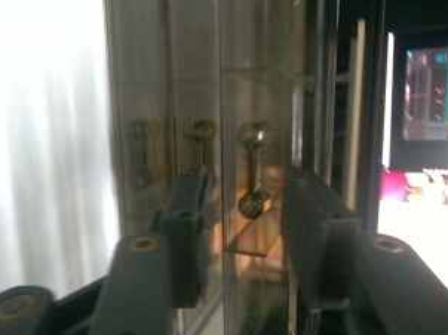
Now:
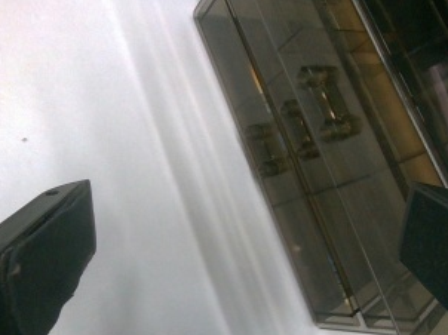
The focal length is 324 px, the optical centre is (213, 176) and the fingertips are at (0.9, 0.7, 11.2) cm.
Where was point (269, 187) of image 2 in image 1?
[129, 195]
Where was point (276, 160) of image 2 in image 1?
[149, 170]
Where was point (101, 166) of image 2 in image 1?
out of view
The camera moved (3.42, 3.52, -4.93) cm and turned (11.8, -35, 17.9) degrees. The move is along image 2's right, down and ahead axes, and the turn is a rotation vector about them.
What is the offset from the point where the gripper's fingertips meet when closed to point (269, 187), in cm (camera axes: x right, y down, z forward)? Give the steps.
Match in image 1: (129, 195)
Lens distortion: small
Corrected for the turn = (129, 195) rotated by (-11.8, 35, -17.9) degrees = (355, 261)
Parallax in x = 355 - 269 = 86 px
Pixels from centre = 355 - 213 = 142 px
Depth = (focal length × move right - pixels from centre × move ahead) / parallax = (324 × 3.42 - 142 × (-4.93)) / 86 = (1108.08 - (-700.06)) / 86 = 1808.14 / 86 = 21.0 cm
Right of the camera = (x - centre x) × depth / focal length = (269 - 213) × 21.0 / 324 = 3.6 cm
Down from the camera = (y - centre y) × depth / focal length = (187 - 176) × 21.0 / 324 = 0.7 cm
Offset = (right, down, depth) - fingertips = (3.6, 0.7, 21.0) - (0.9, 0.7, 11.2) = (2.7, 0.0, 9.8) cm
Between the fingers? no
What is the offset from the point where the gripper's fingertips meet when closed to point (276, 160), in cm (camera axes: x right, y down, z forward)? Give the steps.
Match in image 1: (149, 170)
Lens distortion: small
Corrected for the turn = (149, 170) rotated by (-11.8, 35, -17.9) degrees = (367, 229)
Parallax in x = 367 - 276 = 91 px
Pixels from centre = 367 - 213 = 154 px
Depth = (focal length × move right - pixels from centre × move ahead) / parallax = (324 × 3.42 - 154 × (-4.93)) / 91 = (1108.08 - (-759.22)) / 91 = 1867.3 / 91 = 20.5 cm
Right of the camera = (x - centre x) × depth / focal length = (276 - 213) × 20.5 / 324 = 4.0 cm
Down from the camera = (y - centre y) × depth / focal length = (160 - 176) × 20.5 / 324 = -1.0 cm
Offset = (right, down, depth) - fingertips = (4.0, -1.0, 20.5) - (0.9, 0.7, 11.2) = (3.1, -1.7, 9.3) cm
Between the fingers? no
